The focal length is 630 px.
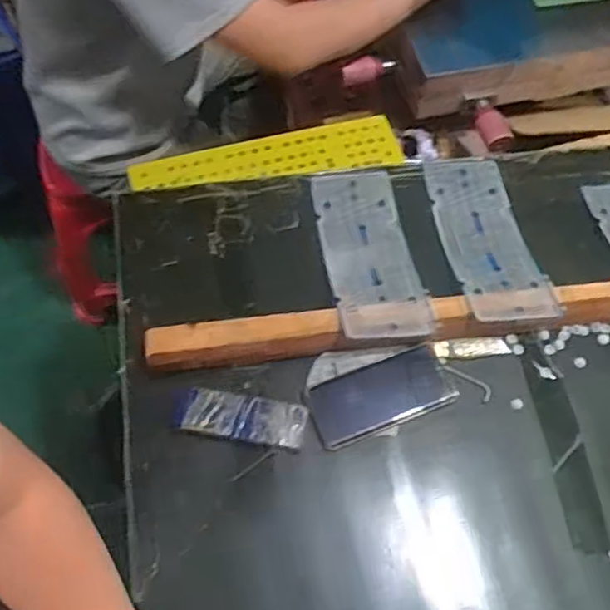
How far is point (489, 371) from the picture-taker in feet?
2.410

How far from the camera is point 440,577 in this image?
0.635m

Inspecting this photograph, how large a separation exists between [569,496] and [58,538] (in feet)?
1.689

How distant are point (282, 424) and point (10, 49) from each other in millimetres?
1123

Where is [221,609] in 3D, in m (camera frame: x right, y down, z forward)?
(-0.080, 0.292, 0.607)

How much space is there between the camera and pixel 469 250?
0.799 metres

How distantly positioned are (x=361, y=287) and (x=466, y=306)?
0.125 metres

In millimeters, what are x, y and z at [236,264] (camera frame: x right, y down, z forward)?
(-85, -50, 787)

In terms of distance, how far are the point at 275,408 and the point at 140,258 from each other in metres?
0.252

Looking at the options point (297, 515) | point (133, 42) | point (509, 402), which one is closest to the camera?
point (297, 515)

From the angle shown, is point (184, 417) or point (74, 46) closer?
point (184, 417)

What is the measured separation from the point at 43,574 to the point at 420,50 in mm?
931

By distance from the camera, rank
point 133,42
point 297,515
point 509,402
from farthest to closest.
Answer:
point 133,42, point 509,402, point 297,515

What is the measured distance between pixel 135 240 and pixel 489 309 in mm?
433

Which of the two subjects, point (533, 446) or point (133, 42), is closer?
point (533, 446)

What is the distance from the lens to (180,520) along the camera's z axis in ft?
2.143

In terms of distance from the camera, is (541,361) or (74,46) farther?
(74,46)

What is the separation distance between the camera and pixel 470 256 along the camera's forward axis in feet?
2.599

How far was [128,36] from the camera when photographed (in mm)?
924

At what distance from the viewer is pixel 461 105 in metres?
0.968

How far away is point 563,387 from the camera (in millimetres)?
732

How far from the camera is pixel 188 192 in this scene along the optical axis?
0.834 m

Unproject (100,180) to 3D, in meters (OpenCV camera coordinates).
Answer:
(-0.362, -0.221, 1.124)
